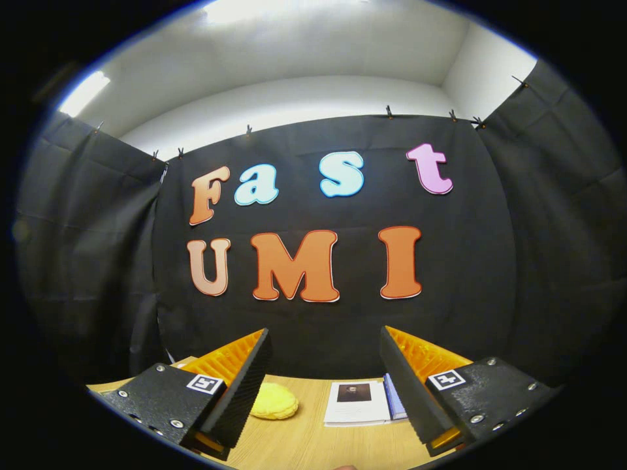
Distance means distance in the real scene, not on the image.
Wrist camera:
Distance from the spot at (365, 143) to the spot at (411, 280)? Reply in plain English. Best guess: 699 millimetres.
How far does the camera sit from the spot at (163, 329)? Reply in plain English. It's about 946 millimetres away.
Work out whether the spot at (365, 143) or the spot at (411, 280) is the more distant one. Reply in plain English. Looks like the spot at (365, 143).
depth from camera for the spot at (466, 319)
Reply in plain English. Close to 621 millimetres.
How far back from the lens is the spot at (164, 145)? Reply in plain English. Around 1332 millimetres.
